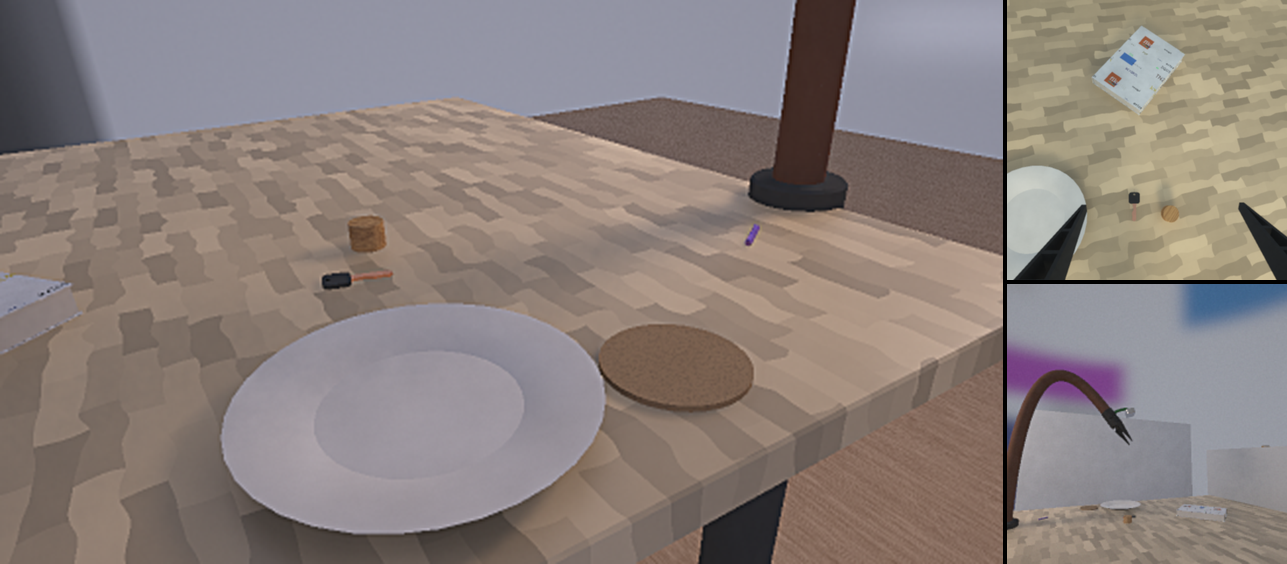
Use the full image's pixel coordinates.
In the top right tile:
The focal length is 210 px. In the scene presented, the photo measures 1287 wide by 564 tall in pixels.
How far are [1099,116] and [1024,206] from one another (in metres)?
0.226

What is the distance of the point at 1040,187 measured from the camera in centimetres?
39.1

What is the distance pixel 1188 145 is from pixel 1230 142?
0.337ft

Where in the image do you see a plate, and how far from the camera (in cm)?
[1021,218], 37.2 cm

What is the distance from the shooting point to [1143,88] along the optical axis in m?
0.461

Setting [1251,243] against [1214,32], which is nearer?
[1251,243]

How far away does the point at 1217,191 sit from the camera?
43.6 centimetres

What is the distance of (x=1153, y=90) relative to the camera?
1.520 ft

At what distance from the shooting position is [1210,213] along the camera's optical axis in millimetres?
420

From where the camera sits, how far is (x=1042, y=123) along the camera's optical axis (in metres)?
0.434

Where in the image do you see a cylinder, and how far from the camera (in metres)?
(1169, 213), 0.388 metres

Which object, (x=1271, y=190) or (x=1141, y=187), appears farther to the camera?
(x=1271, y=190)

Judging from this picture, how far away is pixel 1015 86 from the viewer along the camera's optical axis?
17.80 inches

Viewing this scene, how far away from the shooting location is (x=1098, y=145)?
434 mm

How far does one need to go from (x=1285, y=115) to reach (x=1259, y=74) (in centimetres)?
12.3

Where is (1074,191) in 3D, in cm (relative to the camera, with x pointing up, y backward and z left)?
(-9.7, -38.8, 13.6)

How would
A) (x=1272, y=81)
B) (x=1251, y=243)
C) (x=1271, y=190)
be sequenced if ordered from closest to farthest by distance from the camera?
(x=1251, y=243), (x=1271, y=190), (x=1272, y=81)

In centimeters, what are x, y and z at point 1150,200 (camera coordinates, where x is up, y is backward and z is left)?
(-12.2, -41.3, -0.8)

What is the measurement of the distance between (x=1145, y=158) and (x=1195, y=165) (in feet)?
0.363

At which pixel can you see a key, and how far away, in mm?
(1134, 201), 406 mm

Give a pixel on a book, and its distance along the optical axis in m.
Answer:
(1138,70), 0.475 m
